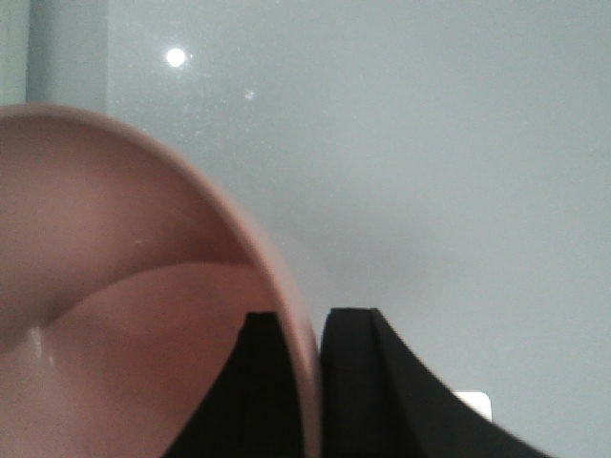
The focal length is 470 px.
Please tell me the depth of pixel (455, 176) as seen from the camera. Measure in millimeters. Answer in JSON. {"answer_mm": 227}
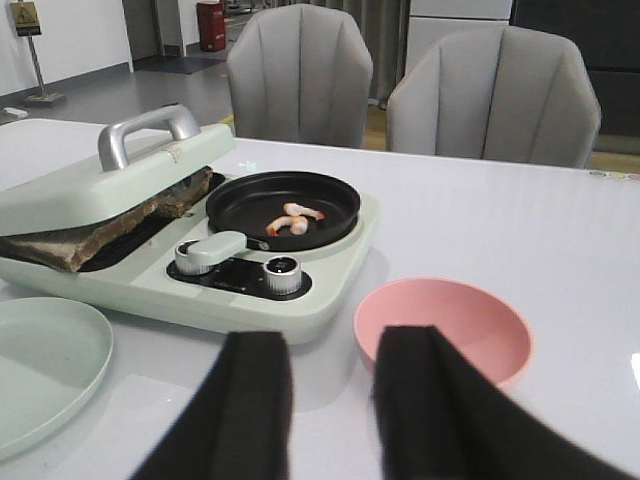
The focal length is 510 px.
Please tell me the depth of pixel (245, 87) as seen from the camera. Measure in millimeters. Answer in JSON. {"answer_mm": 1693}
